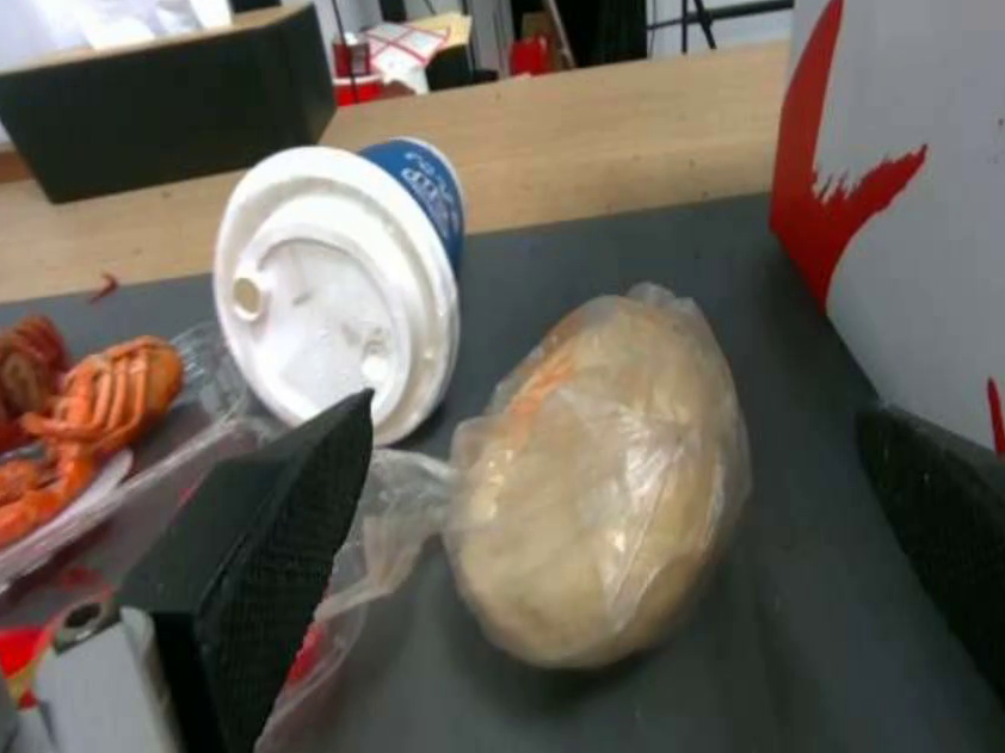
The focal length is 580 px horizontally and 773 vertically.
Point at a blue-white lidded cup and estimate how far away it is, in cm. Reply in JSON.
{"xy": [346, 277], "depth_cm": 20.0}
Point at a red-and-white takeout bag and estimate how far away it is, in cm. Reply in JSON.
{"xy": [979, 192], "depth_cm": 13.4}
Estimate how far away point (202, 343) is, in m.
0.296
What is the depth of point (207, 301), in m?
0.341
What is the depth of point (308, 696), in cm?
17.3
